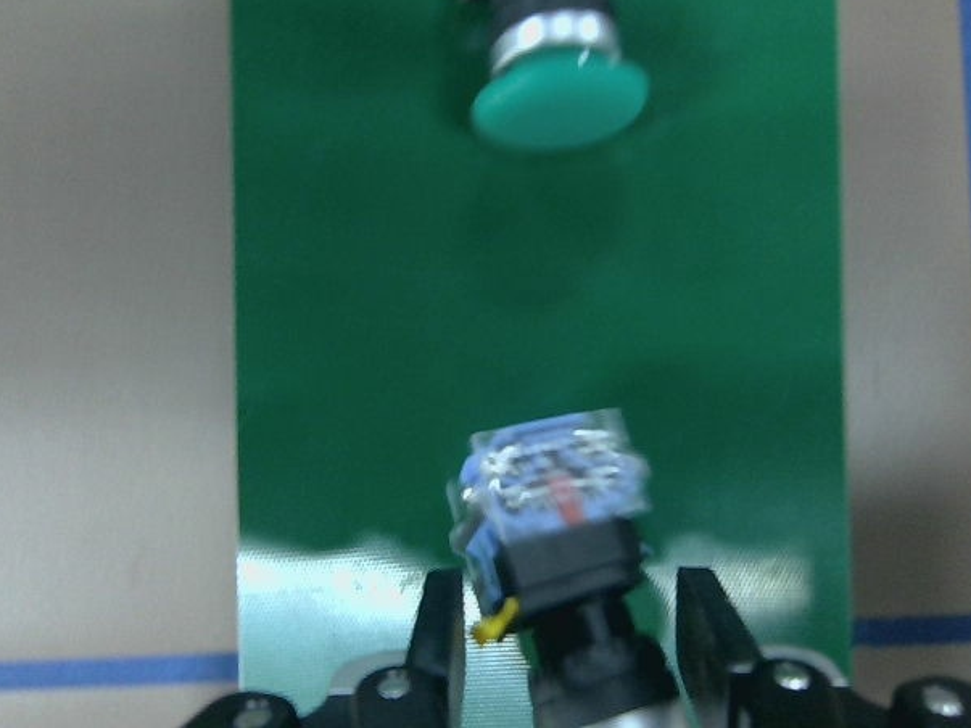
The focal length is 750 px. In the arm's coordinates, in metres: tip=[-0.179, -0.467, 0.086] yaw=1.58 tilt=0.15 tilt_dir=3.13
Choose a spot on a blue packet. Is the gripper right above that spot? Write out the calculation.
Blue packet: at (553, 495)
Where the gripper would land: (568, 612)
Offset right in the image ≈ -0.003 m
Offset up in the image ≈ 0.027 m
Image right, in the arm's axes = (cos(yaw), sin(yaw)) = (cos(1.58), sin(1.58)) = (-0.009, 1.000)
Image up, in the arm's axes = (-sin(yaw), cos(yaw)) = (-1.000, -0.009)
Move = offset right × image right + offset up × image up = -0.003 × (-0.009, 1.000) + 0.027 × (-1.000, -0.009) = (-0.027, -0.003) m
Goal = tip + move = (-0.179, -0.467) + (-0.027, -0.003) = (-0.206, -0.470) m
Length of the move = √((-0.027)² + (-0.003)²) = 0.027 m
Lined up (within 0.02 m)? 0.027 ≥ 0.02, so no
